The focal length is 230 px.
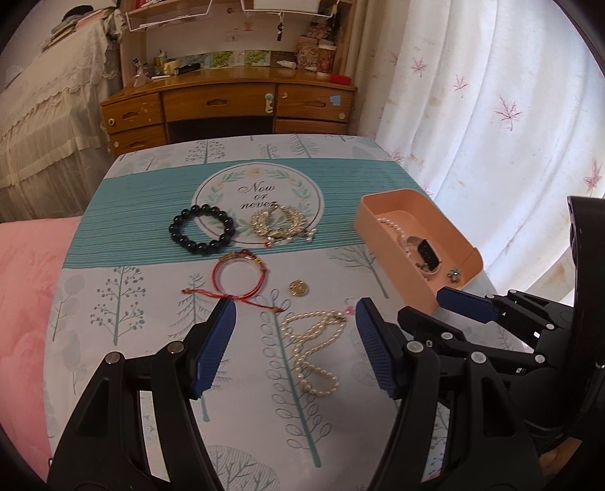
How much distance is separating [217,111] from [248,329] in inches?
37.20

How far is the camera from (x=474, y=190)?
1.274 feet

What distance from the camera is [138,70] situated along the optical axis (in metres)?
0.758

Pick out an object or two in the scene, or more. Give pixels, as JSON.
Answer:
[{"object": "pearl necklace", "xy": [312, 348]}]

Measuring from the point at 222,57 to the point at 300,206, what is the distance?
134.7cm

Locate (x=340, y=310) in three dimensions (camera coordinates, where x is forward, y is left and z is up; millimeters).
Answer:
(243, -48, -80)

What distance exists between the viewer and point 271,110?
89.1 centimetres

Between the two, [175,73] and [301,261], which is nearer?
[301,261]

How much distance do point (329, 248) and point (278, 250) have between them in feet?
0.216

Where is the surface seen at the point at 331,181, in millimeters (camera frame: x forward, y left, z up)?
(409, -63, 102)

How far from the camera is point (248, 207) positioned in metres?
0.339

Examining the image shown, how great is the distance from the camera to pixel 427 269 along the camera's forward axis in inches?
11.16

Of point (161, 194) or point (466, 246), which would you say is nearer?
point (466, 246)

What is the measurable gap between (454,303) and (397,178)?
0.358 m

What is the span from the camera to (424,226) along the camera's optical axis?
1.146 feet

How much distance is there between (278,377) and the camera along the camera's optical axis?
0.189 metres

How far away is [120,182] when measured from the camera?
35.9 cm

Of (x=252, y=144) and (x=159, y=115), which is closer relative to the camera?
(x=252, y=144)
